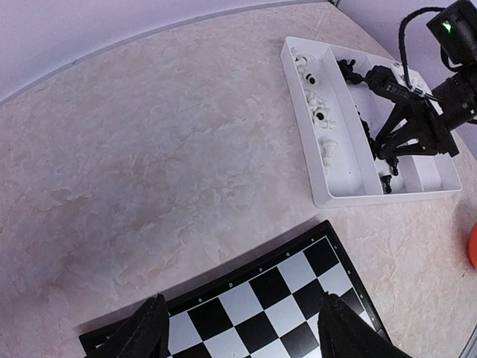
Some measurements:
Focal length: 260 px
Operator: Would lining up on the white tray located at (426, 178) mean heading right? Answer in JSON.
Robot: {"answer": true}
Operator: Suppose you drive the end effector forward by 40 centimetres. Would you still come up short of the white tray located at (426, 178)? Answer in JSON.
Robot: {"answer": false}
